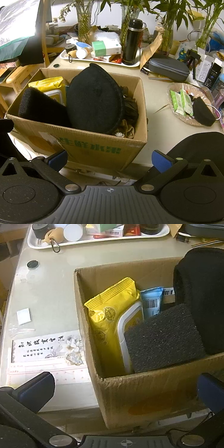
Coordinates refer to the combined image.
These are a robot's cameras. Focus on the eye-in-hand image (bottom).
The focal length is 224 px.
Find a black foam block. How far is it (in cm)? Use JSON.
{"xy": [164, 339], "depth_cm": 17.9}
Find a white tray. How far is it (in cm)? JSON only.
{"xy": [44, 244], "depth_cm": 58.8}
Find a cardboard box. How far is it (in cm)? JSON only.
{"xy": [188, 381], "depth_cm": 21.8}
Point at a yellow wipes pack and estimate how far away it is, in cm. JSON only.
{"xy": [113, 315], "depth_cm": 24.8}
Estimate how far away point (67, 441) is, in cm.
6.1
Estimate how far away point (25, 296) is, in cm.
47.7
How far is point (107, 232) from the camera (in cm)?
61.0
